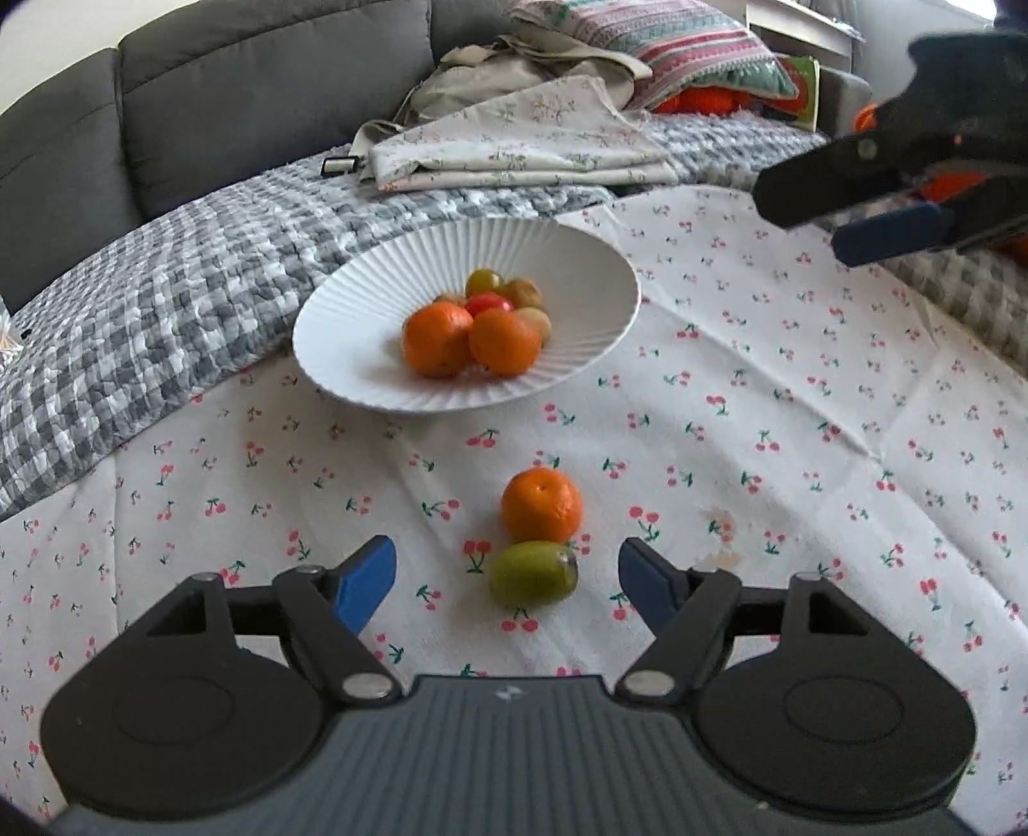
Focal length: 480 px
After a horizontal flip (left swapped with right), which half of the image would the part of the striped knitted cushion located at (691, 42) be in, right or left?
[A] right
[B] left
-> [B] left
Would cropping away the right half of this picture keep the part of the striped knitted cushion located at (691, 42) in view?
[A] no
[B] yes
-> [A] no
